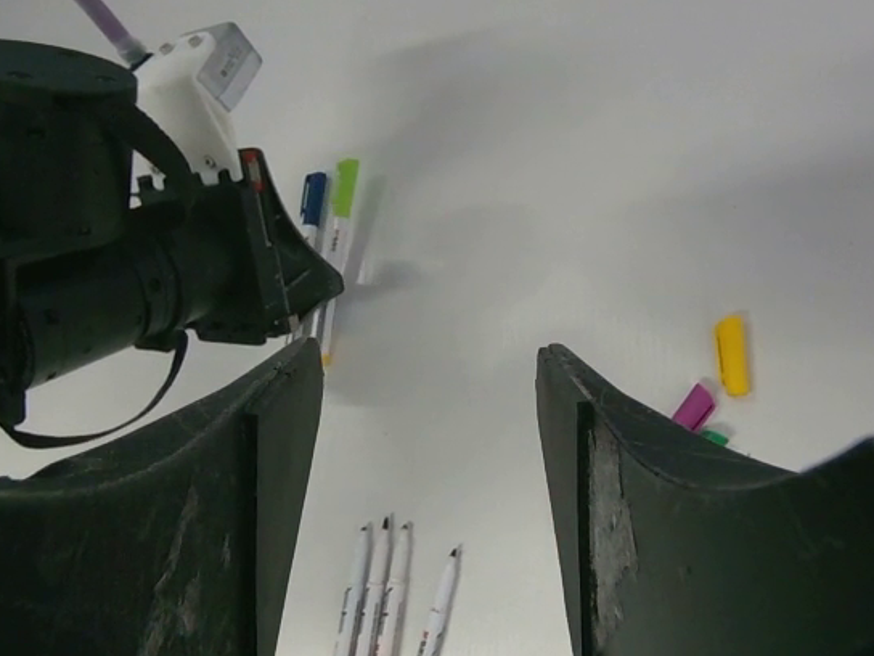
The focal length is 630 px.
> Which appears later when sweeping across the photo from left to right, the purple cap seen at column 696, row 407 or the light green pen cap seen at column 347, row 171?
the purple cap
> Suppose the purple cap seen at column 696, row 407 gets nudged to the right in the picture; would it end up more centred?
no
